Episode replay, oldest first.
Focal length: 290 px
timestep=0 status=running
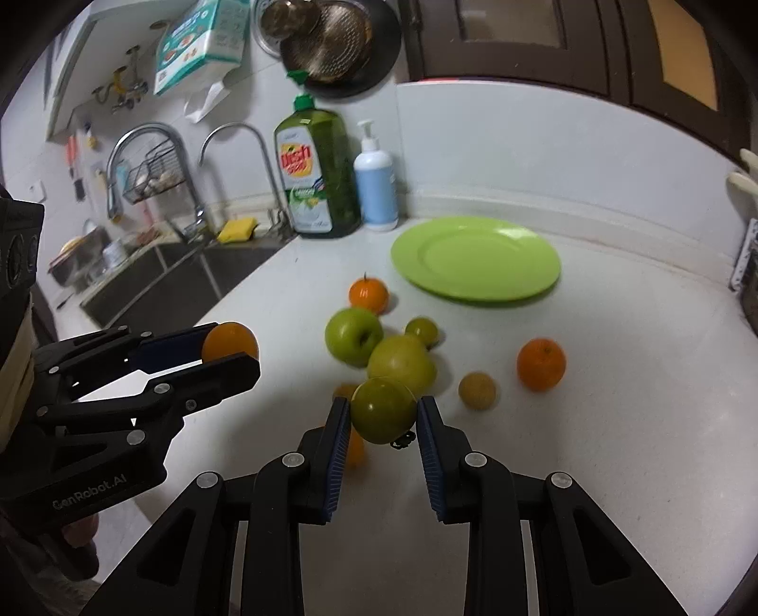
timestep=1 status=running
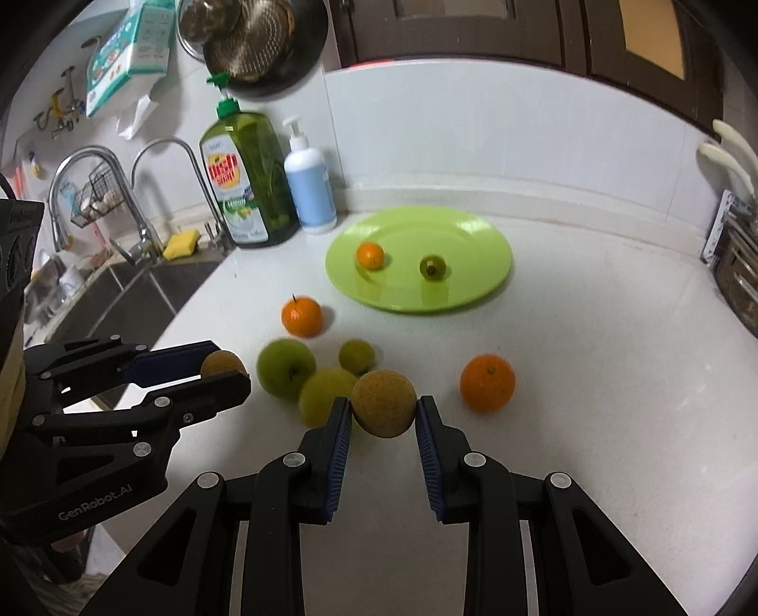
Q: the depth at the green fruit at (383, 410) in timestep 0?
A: 4.4 inches.
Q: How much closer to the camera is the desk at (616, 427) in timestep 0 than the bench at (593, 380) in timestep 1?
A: 1.5 inches.
